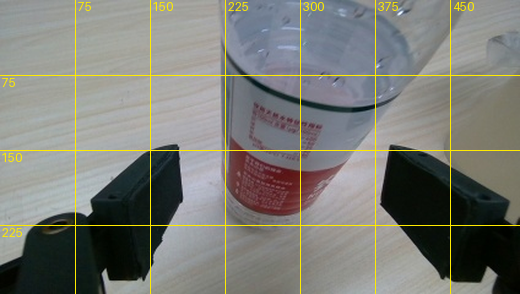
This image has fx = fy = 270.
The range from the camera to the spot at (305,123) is 0.08 meters.
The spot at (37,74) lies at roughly 0.24 meters from the camera.
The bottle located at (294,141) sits 0.09 meters from the camera.
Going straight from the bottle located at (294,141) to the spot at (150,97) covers 0.19 meters.
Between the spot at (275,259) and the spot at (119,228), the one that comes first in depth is the spot at (119,228).
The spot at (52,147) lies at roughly 0.20 meters from the camera.
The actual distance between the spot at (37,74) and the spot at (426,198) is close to 0.31 meters.
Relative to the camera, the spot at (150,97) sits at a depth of 0.24 meters.
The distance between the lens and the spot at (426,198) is 0.08 meters.
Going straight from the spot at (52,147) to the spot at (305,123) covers 0.21 meters.
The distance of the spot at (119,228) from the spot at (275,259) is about 0.12 meters.
